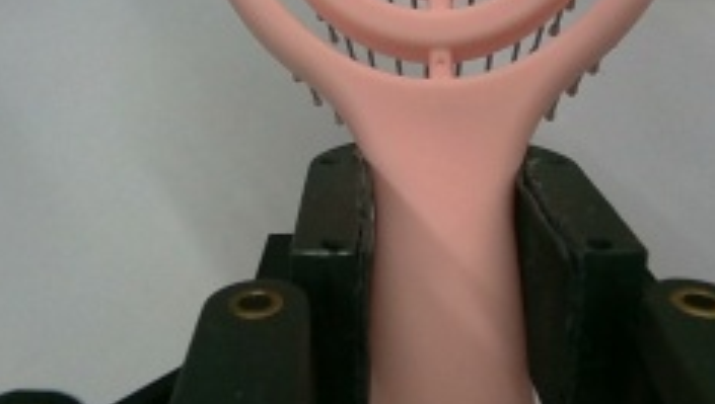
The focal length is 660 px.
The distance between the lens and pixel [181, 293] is 17.8 centimetres.
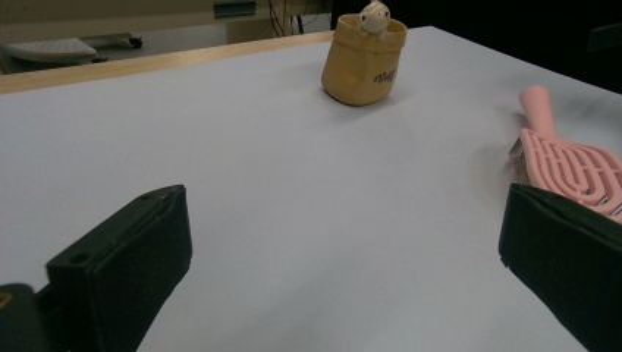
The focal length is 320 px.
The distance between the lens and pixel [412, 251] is 20.7 centimetres.
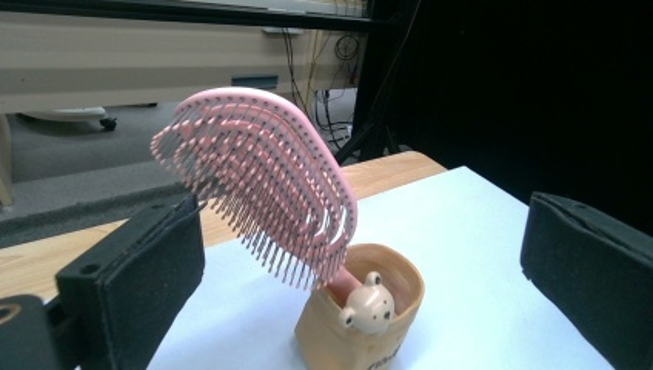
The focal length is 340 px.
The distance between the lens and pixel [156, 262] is 6.9 centimetres.
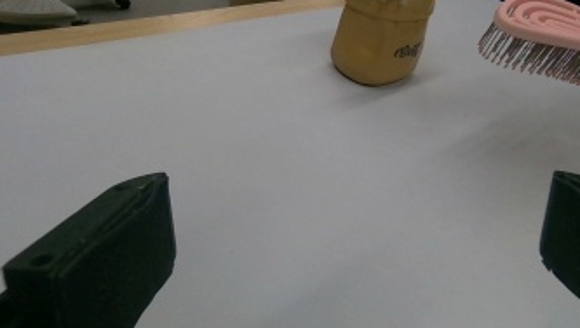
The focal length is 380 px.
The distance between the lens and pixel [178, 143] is 25.6 centimetres.
